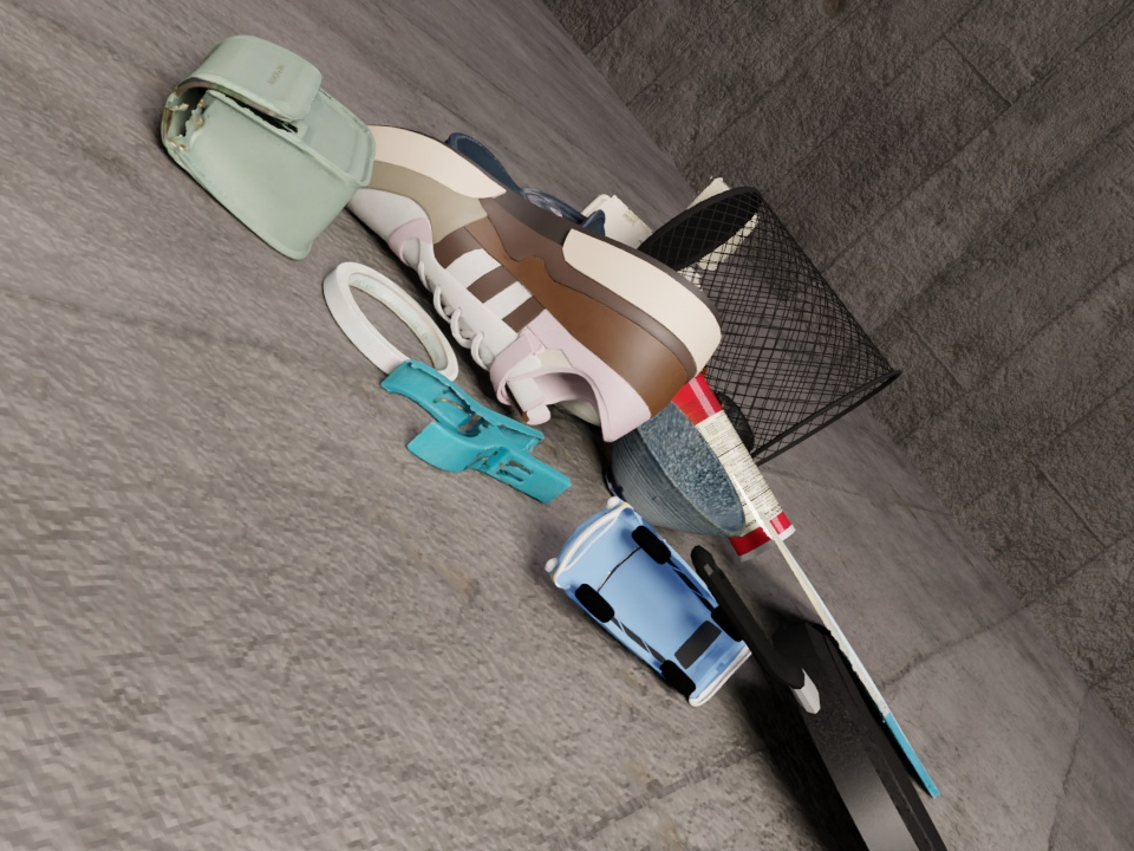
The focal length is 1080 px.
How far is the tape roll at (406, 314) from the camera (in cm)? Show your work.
Edges: (339, 264), (455, 380)
True size ≈ 9.7 cm
Size in the image = √((455 − 339)² + (380 − 264)²) = 164 px
Depth = focal length × true size / size in the image = 1080 × 9.7 / 164 = 63.9 cm
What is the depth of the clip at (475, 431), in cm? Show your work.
Edges: (381, 382), (564, 492)
True size ≈ 12.4 cm
Size in the image = √((564 − 381)² + (492 − 382)²) = 214 px
Depth = focal length × true size / size in the image = 1080 × 12.4 / 214 = 62.6 cm
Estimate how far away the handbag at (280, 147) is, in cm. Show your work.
Edges: (189, 73), (343, 207)
True size ≈ 11.8 cm
Size in the image = √((343 − 189)² + (207 − 73)²) = 204 px
Depth = focal length × true size / size in the image = 1080 × 11.8 / 204 = 62.5 cm
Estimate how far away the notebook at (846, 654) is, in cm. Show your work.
Edges: (767, 521), (938, 793)
True size ≈ 25.4 cm
Size in the image = √((938 − 767)² + (793 − 521)²) = 321 px
Depth = focal length × true size / size in the image = 1080 × 25.4 / 321 = 85.5 cm
